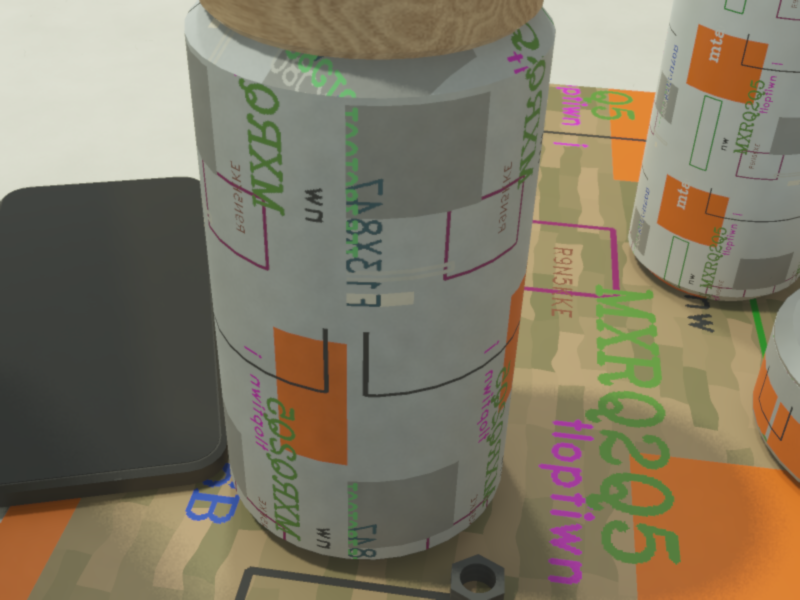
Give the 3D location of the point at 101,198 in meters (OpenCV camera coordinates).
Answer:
(-0.113, -0.038, 0.378)

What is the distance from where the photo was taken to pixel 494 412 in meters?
0.240

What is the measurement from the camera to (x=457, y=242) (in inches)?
7.78

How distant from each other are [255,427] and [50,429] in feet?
0.251

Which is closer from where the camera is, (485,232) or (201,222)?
(485,232)

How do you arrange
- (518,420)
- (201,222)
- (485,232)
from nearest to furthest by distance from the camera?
(485,232), (518,420), (201,222)

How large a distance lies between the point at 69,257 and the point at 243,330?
15.2cm

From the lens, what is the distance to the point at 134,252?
34.9cm

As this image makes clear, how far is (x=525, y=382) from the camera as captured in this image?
12.27 inches

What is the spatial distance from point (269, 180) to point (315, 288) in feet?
0.079

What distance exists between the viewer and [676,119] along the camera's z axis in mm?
321

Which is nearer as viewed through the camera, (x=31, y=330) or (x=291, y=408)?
(x=291, y=408)

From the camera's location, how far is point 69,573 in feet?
0.816

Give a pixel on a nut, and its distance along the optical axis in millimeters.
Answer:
(479,573), 248 millimeters

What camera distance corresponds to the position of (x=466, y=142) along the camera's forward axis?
0.606 ft

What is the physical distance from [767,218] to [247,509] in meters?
0.187

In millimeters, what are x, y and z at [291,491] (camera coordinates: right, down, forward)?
(-26, 46, 239)

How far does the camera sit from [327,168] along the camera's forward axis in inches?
7.21
